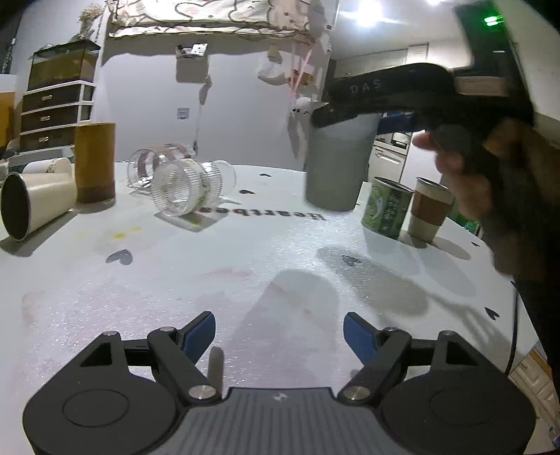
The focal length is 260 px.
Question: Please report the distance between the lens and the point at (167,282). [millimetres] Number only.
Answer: 204

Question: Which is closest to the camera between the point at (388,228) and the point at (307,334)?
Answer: point at (307,334)

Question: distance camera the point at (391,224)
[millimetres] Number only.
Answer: 388

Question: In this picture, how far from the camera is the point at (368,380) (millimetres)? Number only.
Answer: 65

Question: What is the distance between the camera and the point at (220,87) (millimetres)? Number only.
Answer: 1010

